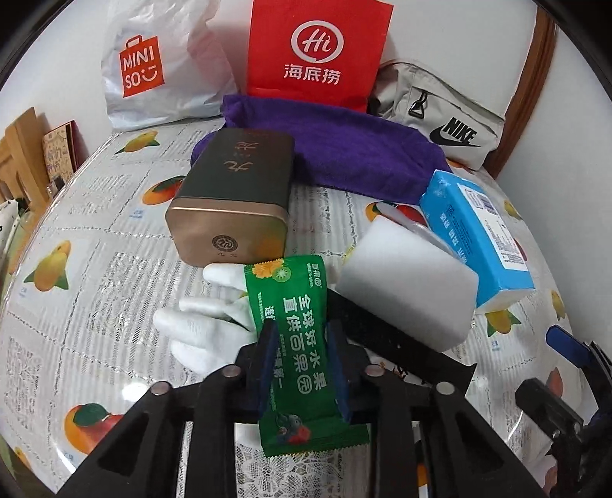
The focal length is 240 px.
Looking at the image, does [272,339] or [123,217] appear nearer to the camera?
[272,339]

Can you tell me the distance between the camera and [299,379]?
0.106 meters

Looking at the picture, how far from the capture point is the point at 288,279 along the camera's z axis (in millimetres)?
135

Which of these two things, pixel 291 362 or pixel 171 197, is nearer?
pixel 291 362

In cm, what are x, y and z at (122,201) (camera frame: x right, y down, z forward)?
(-20.4, -5.7, 20.2)

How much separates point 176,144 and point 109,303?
9.74 inches

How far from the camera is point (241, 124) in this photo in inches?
11.93

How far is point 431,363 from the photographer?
11.7 cm

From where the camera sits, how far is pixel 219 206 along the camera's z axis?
0.435 feet

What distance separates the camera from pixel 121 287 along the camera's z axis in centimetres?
14.6

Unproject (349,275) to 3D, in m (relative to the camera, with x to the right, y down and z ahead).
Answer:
(0.023, 0.014, 0.126)

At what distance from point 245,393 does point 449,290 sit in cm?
11.2

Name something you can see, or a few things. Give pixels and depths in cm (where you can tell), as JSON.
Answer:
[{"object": "purple towel", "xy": [363, 153], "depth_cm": 33.3}, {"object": "white glove", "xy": [206, 326], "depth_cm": 12.2}, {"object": "blue tissue pack", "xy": [479, 238], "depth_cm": 17.5}, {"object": "white foam block", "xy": [410, 295], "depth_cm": 11.0}, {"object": "fruit-print tablecloth", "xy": [94, 276]}, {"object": "green snack packet", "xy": [290, 284], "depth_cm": 13.3}]

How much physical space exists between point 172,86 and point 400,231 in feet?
1.235

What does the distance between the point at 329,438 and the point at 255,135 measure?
0.230 meters

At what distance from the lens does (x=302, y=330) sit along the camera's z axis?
0.120 metres

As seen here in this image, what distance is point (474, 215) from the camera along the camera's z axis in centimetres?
19.2

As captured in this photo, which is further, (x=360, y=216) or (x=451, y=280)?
(x=360, y=216)
